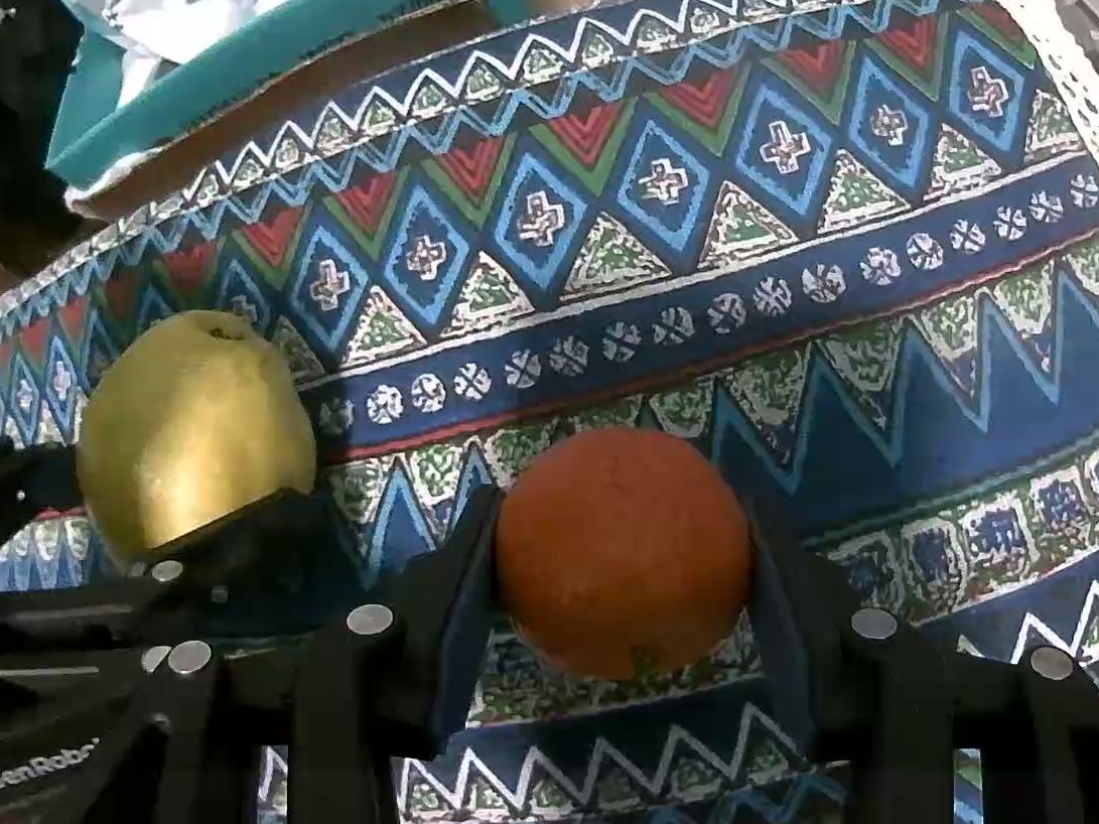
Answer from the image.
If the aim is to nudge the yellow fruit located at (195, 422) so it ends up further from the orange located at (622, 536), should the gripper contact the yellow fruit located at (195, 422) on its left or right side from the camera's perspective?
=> right
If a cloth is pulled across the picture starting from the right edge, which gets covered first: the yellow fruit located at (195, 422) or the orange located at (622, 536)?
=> the orange
